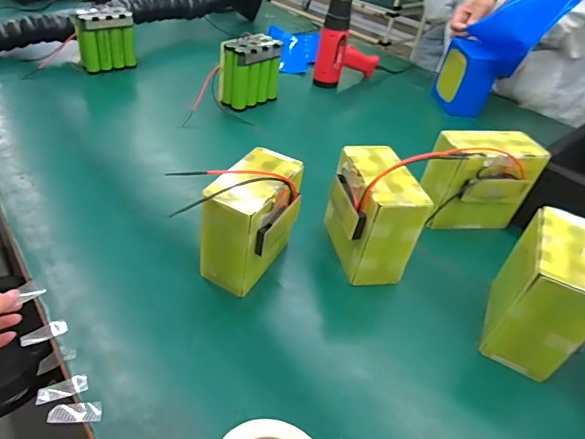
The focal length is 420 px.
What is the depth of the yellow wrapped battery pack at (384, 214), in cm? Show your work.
Edge pixels: (378, 145), (378, 284)
Real size ≈ 19.8 cm
Size in the image = 284 - 145 = 139 px
Distance = focal length × real size / size in the image = 420 × 19.8 / 139 = 59.8 cm
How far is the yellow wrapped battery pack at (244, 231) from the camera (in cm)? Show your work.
Edge pixels: (296, 159), (204, 279)
Real size ≈ 20.9 cm
Size in the image = √((296 - 204)² + (279 - 159)²) = 151 px
Distance = focal length × real size / size in the image = 420 × 20.9 / 151 = 58.1 cm
